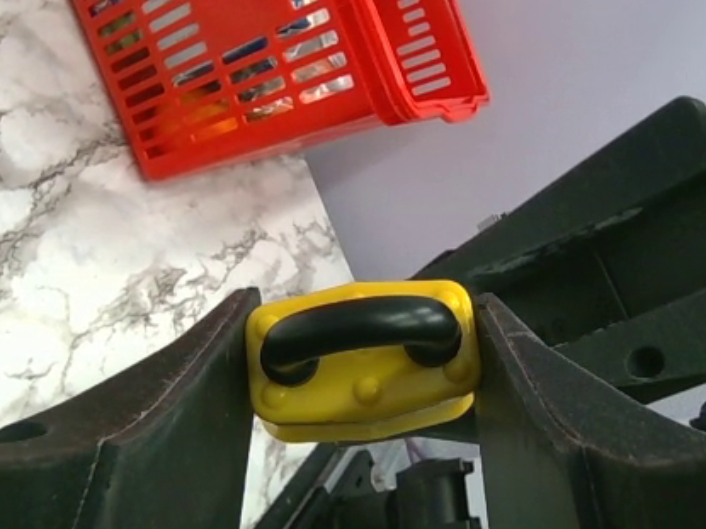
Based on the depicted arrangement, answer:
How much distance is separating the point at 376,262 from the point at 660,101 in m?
0.39

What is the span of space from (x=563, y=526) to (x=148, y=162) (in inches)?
20.27

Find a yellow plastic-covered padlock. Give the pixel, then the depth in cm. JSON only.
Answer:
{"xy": [361, 358], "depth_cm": 12.9}

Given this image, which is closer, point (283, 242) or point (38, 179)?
point (38, 179)

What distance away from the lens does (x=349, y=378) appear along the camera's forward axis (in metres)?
0.13

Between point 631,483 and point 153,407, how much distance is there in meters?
0.06

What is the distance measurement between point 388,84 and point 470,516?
1.190ft

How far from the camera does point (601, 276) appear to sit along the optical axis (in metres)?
0.20

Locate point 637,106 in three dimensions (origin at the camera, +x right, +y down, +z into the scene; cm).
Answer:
(31.1, -17.3, 69.9)

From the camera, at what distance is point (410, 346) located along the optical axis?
0.407 feet

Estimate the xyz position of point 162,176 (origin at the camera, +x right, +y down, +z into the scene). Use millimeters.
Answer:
(-150, -71, 535)

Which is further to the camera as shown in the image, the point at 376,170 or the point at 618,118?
the point at 376,170

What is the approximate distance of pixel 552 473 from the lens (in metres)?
0.07

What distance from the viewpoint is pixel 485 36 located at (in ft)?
2.41

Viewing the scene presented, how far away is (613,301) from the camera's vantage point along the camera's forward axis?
0.20 m

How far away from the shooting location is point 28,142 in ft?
1.50

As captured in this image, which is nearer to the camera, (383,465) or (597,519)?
(597,519)

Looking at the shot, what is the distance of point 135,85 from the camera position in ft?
1.69
